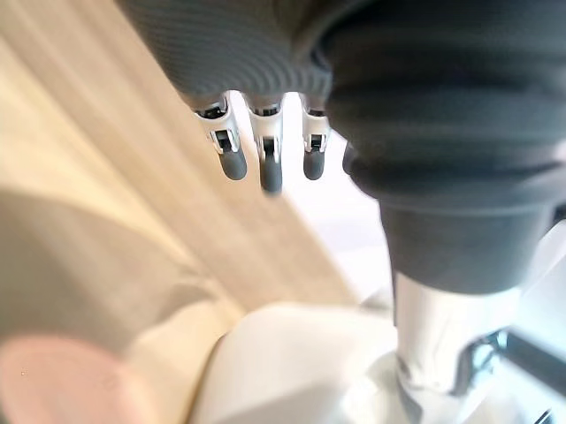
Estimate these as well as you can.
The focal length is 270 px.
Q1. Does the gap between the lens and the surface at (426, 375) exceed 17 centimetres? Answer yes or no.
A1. no

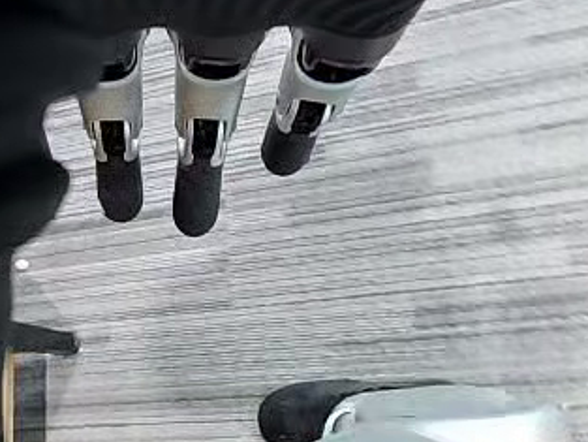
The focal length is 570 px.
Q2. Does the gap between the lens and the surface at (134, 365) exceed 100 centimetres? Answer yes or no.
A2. no

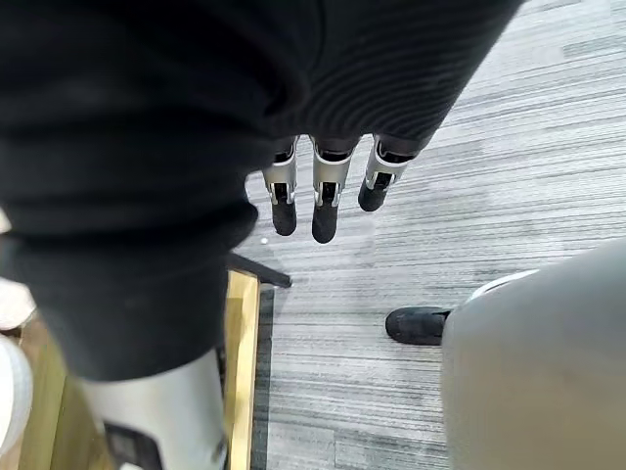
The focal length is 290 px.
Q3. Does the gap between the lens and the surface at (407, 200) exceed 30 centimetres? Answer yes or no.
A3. yes

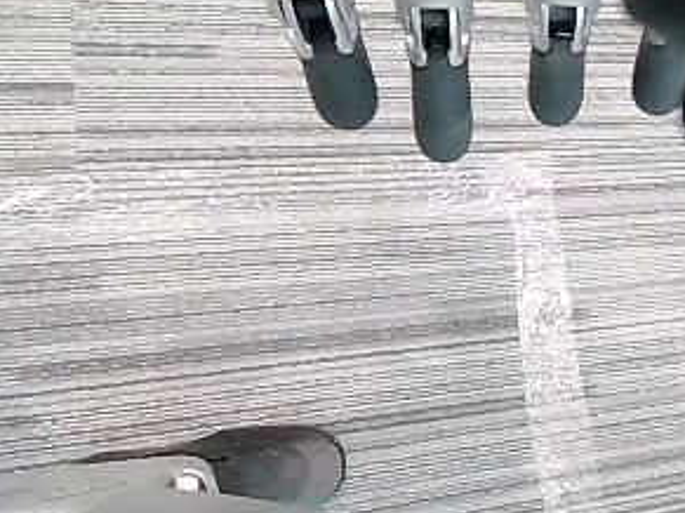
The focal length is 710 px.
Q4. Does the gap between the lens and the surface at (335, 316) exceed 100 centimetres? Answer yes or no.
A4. no

